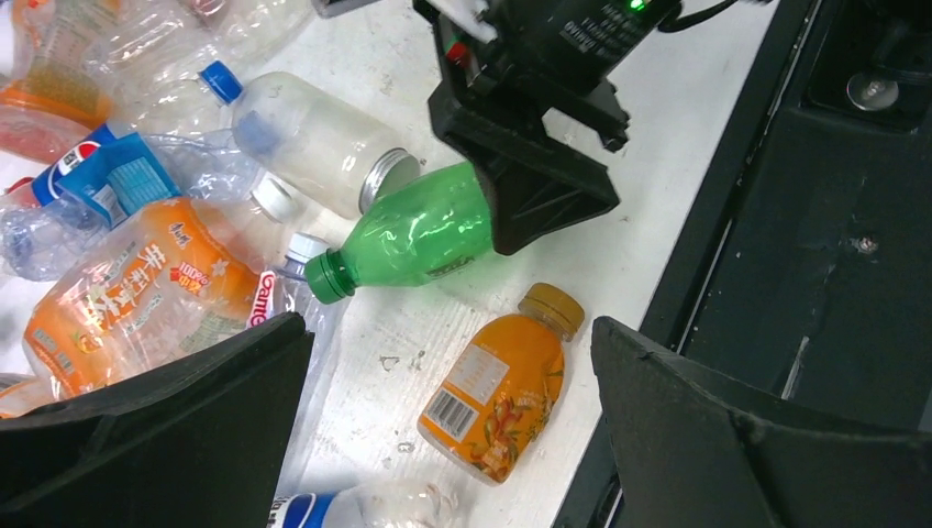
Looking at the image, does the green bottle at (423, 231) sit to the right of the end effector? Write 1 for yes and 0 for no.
0

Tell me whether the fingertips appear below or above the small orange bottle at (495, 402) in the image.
above

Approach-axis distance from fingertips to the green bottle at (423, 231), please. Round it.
around 4 inches

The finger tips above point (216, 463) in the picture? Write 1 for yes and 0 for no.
1

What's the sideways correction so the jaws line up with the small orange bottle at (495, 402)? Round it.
right by 1 inch

